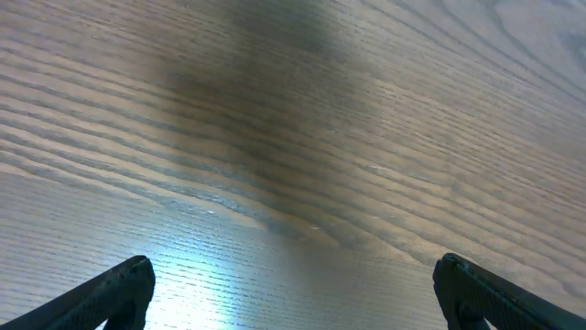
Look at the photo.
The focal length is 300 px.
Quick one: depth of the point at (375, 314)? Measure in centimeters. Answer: 24.3 centimeters
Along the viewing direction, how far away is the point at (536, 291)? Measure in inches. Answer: 11.2 inches
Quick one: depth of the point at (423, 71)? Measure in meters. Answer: 0.261 meters
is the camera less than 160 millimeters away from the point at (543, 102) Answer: No
